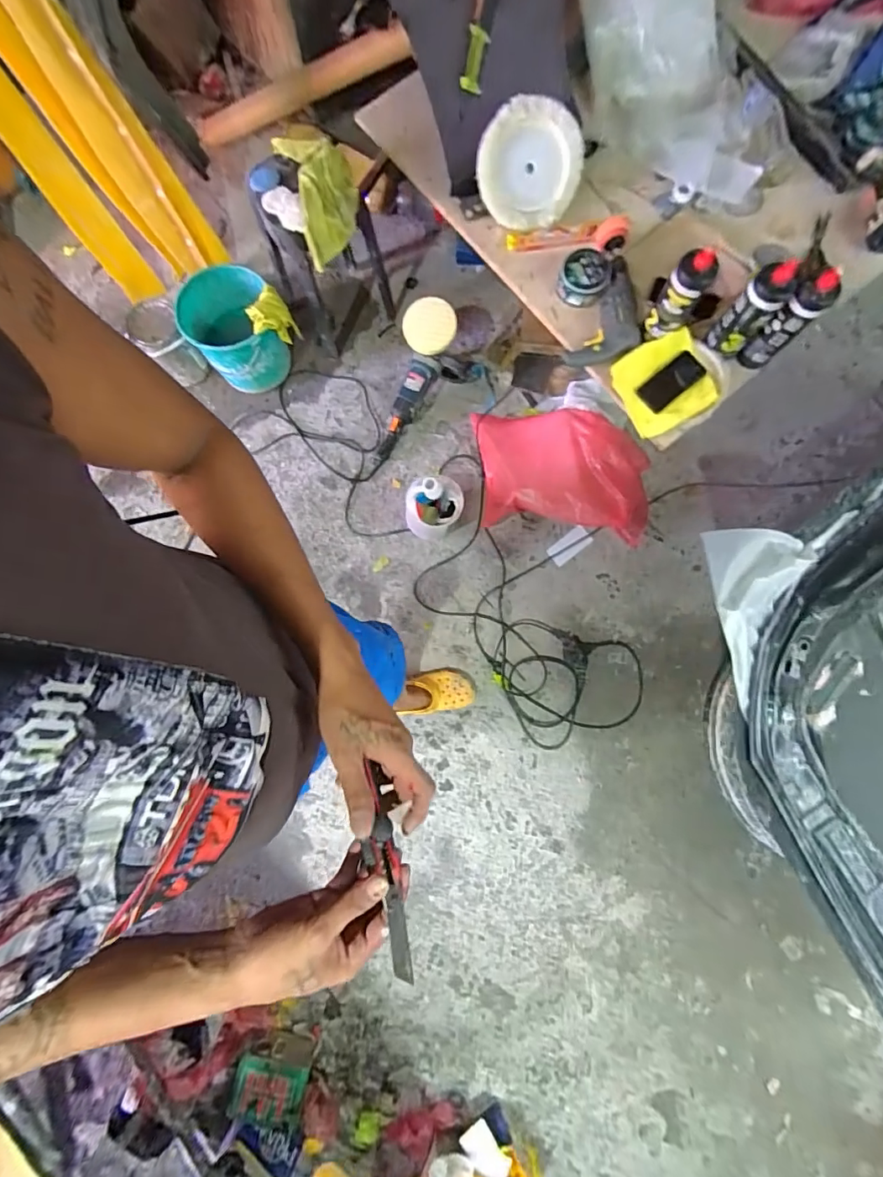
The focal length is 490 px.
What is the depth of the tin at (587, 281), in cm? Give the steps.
Edge pixels: (584, 247), (584, 308)
Real size ≈ 15.4 cm
Apparent size = 308 - 247 = 61 px
Depth = focal length * real size / apparent size = 490 * 15.4 / 61 = 123.7 cm
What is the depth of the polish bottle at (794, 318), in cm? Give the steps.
Edge pixels: (840, 272), (744, 368)
Real size ≈ 30.2 cm
Apparent size = sqrt((840 - 744)^2 + (368 - 272)^2) = 136 px
Depth = focal length * real size / apparent size = 490 * 30.2 / 136 = 108.8 cm
